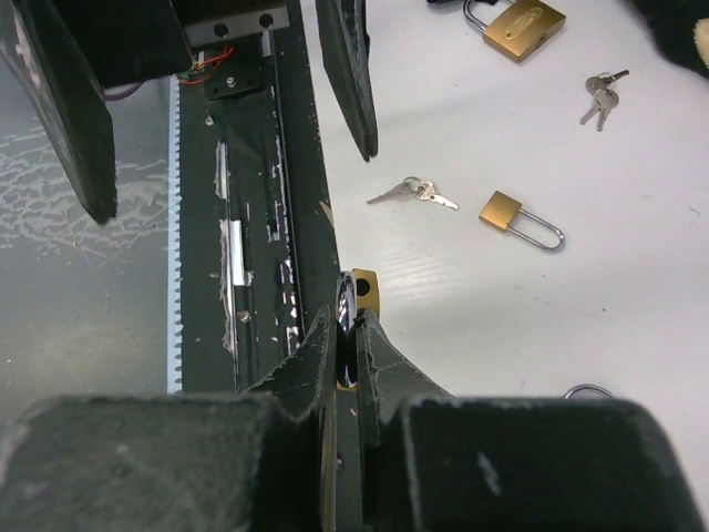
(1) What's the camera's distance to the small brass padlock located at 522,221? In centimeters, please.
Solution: Around 38.4 cm.
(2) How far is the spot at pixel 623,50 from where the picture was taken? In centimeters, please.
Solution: The depth is 42.2 cm.
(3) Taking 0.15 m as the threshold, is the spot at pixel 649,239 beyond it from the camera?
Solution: yes
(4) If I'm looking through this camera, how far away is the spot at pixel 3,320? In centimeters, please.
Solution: Approximately 44.5 cm.
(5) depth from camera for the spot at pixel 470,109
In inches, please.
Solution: Estimated at 17.0 in.
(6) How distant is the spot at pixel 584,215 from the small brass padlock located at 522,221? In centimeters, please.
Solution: Estimated: 5.2 cm.
